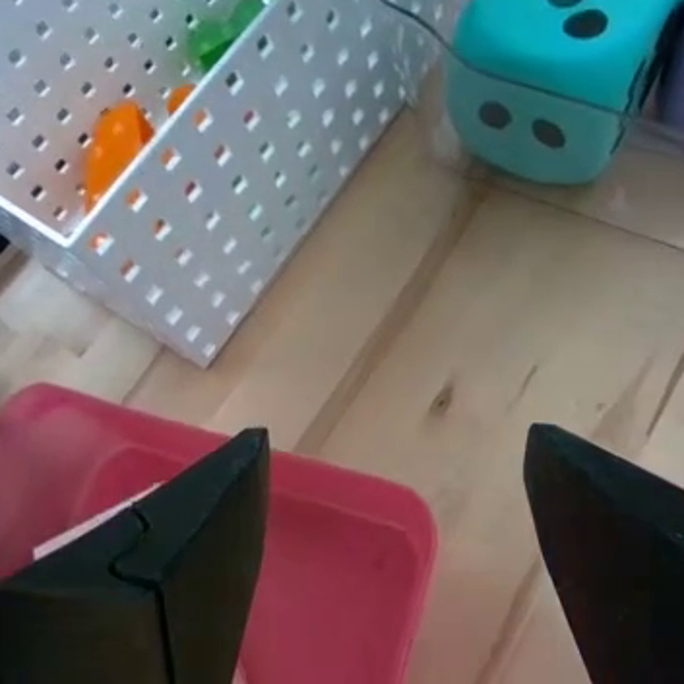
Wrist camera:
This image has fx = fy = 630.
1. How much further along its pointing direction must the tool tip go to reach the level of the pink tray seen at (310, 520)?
About 14.0cm, forward only.
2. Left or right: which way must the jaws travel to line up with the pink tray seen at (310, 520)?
Left for the pink tray seen at (310, 520).
